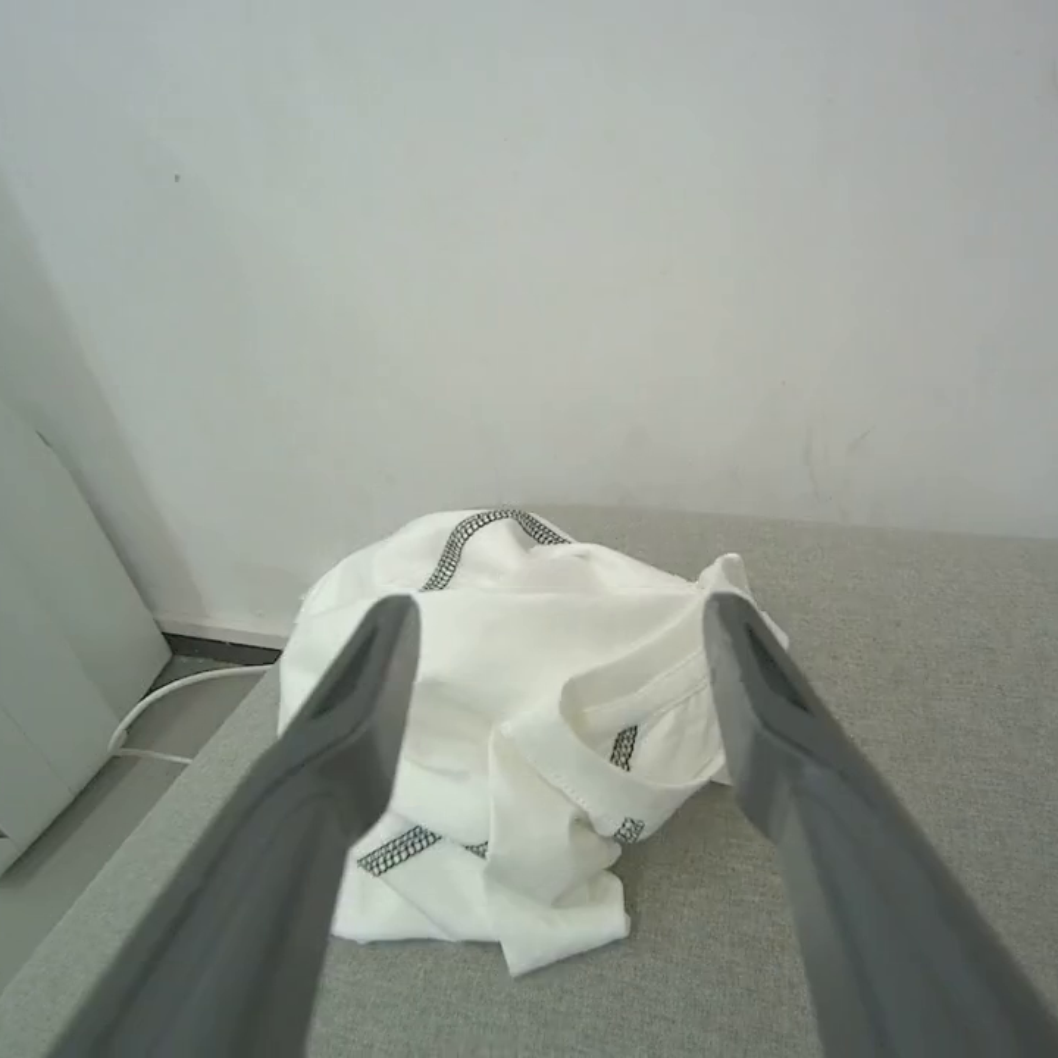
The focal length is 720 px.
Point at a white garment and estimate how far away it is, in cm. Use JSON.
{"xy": [563, 739], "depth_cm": 21.2}
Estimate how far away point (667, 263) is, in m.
0.532
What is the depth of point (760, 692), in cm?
8.5
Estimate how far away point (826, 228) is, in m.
0.489
